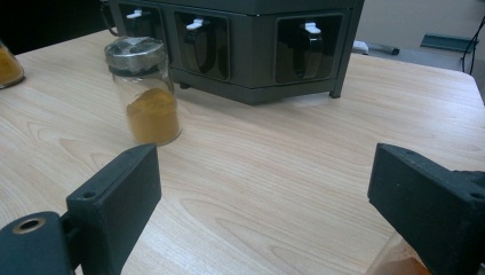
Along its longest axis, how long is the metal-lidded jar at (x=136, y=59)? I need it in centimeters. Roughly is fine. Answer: Estimated 12 centimeters.
